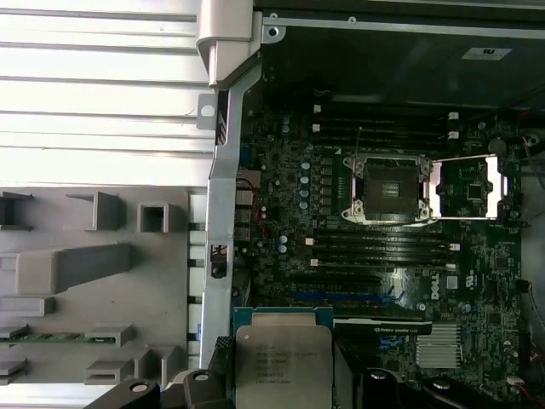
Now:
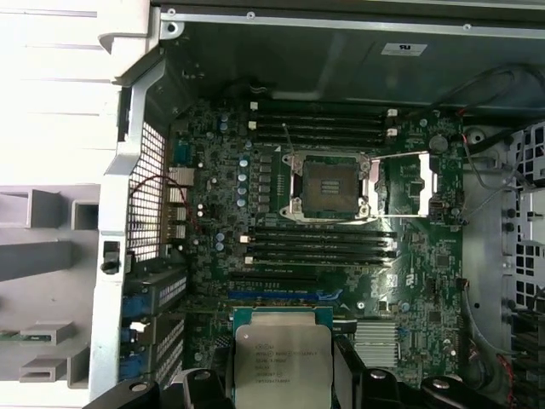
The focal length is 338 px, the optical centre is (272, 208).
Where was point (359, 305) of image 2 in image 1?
[420, 307]
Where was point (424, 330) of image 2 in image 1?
[484, 331]
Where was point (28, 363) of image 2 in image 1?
[91, 365]
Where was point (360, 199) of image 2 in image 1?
[421, 202]
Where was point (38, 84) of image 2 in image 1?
[95, 87]
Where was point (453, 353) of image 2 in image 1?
[515, 354]
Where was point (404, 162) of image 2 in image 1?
[463, 164]
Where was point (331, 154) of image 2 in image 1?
[391, 157]
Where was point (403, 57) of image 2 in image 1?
[482, 61]
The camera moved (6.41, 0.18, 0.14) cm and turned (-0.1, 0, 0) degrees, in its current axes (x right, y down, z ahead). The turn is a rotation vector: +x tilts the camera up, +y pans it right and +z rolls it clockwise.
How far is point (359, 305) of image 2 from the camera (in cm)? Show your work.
Match in image 1: (420, 307)
Lens distortion: small
With the camera's turn undone = (420, 307) rotated by (0.1, 0, 0) degrees = (420, 306)
Parallax in x = 420 - 359 = 61 px
Pixels from centre = 420 - 272 = 148 px
Depth = (focal length * move right - pixels from centre * move ahead) / parallax = (338 * 6.41 - 148 * 0.14) / 61 = (2166.58 - 20.72) / 61 = 2145.86 / 61 = 35.2 cm
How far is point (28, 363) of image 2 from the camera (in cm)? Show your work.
Match in image 1: (91, 365)
Lens distortion: small
With the camera's turn undone = (91, 365) rotated by (0.1, 0, 0) degrees = (91, 364)
Parallax in x = 91 - 28 = 63 px
Pixels from centre = 91 - 272 = -181 px
Depth = (focal length * move right - pixels from centre * move ahead) / parallax = (338 * 6.41 - (-181) * 0.14) / 63 = (2166.58 - (-25.34)) / 63 = 2191.92 / 63 = 34.8 cm
